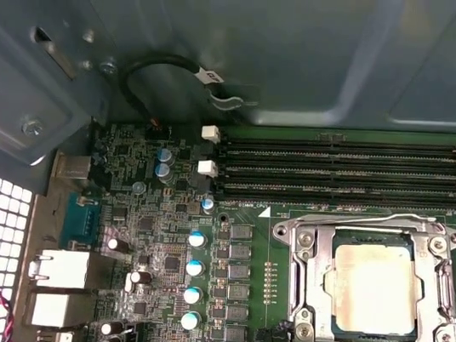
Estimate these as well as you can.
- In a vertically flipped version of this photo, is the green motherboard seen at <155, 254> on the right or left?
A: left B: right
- A
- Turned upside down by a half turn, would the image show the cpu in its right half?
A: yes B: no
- B
